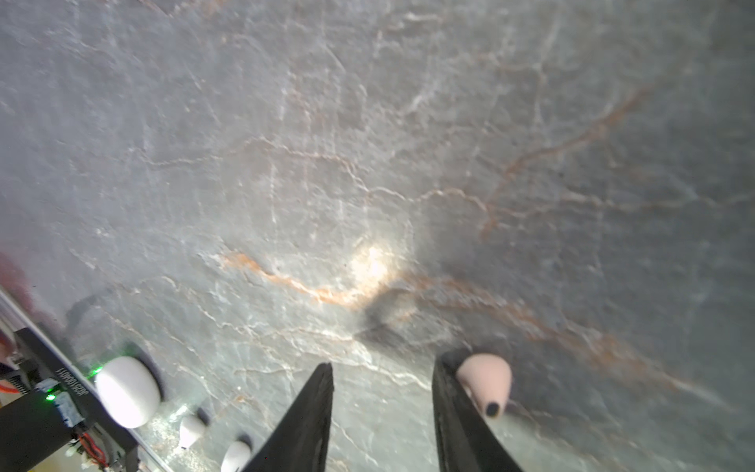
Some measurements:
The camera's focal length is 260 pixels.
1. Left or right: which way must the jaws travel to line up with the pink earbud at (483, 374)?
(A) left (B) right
B
